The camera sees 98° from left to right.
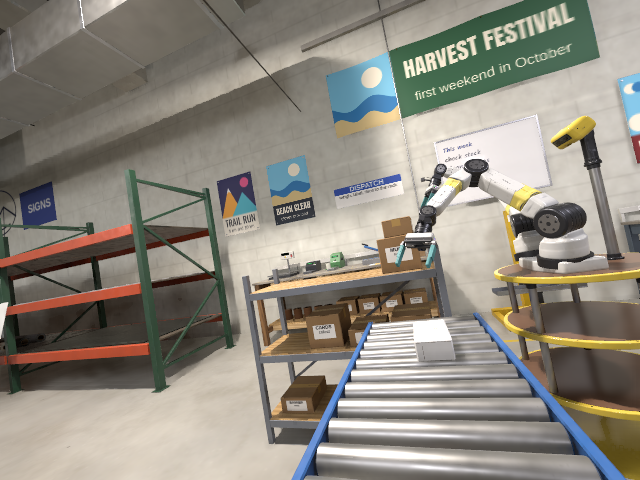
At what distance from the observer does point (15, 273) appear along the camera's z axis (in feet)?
17.797

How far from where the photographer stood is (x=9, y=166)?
6809 mm

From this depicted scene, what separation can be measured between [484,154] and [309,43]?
3.077 m

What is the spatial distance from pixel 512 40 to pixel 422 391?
15.000 feet

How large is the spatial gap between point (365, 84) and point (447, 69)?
1.100 meters

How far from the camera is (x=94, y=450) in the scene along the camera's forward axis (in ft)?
6.622

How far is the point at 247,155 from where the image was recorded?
4704 mm

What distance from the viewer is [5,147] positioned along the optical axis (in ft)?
22.486

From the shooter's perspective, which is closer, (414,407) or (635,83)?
(414,407)

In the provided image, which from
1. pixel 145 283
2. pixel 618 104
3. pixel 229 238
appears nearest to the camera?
pixel 145 283

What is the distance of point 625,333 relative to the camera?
957mm

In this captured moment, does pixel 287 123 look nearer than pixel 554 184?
No

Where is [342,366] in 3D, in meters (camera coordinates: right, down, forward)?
(0.221, 1.241, 2.713)

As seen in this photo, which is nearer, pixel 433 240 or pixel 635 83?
pixel 433 240

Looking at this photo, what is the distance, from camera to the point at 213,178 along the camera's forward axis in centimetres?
492.6

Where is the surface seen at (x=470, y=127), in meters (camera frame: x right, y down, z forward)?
(1.985, -1.484, 3.646)

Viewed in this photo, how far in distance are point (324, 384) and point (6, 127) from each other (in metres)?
6.049

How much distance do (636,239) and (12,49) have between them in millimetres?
7508

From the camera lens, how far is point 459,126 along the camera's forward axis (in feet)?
12.095

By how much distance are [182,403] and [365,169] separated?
3.544 m

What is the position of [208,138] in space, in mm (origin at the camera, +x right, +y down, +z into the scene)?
(-1997, -1818, 4952)

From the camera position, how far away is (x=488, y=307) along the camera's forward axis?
3599 mm

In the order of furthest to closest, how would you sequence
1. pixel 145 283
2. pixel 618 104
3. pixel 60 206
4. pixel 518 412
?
pixel 60 206 → pixel 618 104 → pixel 145 283 → pixel 518 412
